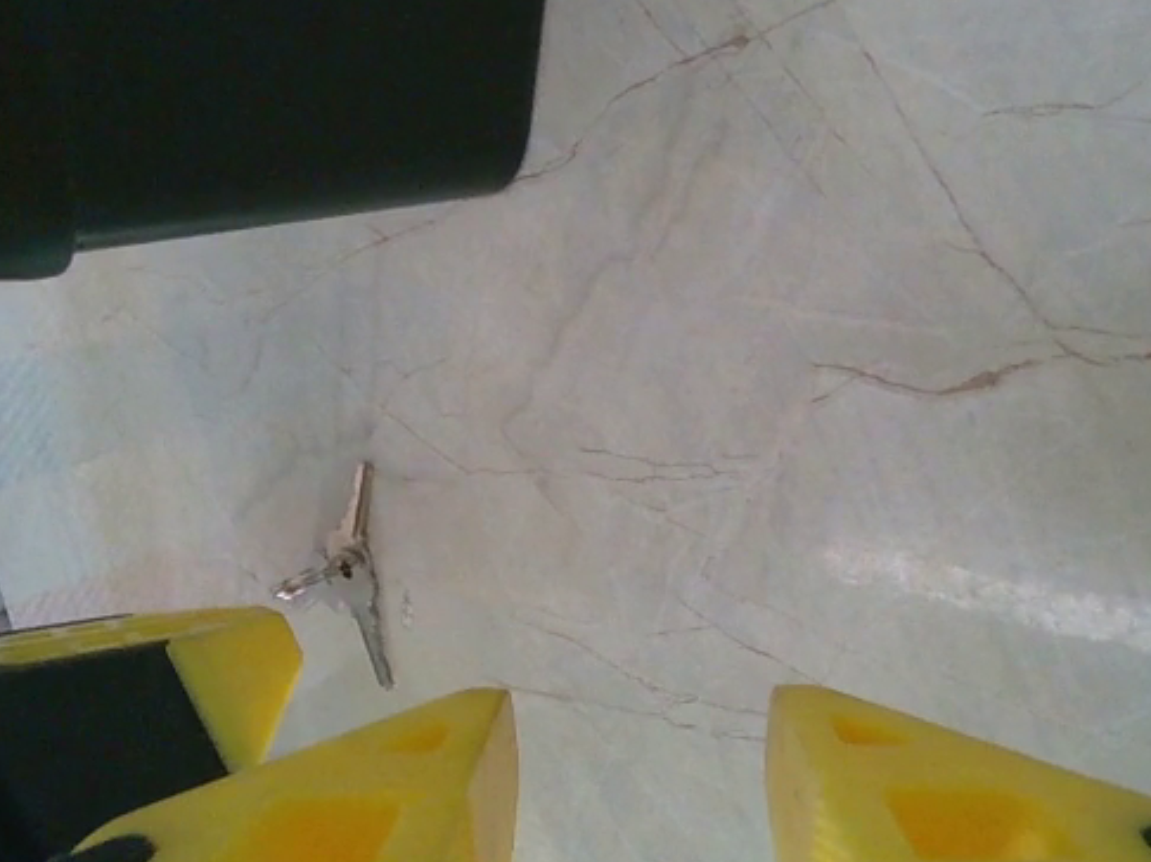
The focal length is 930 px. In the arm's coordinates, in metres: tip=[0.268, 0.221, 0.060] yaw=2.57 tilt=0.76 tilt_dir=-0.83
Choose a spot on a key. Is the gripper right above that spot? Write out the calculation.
Key: at (346, 576)
Spot straight below the gripper: (881, 563)
Error right in the image ~ -0.150 m
Error up in the image ~ -0.056 m
Image right, in the arm's axes = (cos(yaw), sin(yaw)) = (cos(2.57), sin(2.57)) = (-0.841, 0.541)
Image up, in the arm's axes = (-sin(yaw), cos(yaw)) = (-0.541, -0.841)
Move = error right * image right + error up * image up = -0.150 * (-0.841, 0.541) + (-0.056) * (-0.541, -0.841) = (0.156, -0.034) m
New position = tip + move = (0.268, 0.221) + (0.156, -0.034) = (0.424, 0.187) m
Length of the move = sqrt(0.156**2 + (-0.034)**2) = 0.160 m
Lined up (within 0.02 m)? 0.160 >= 0.02, so no
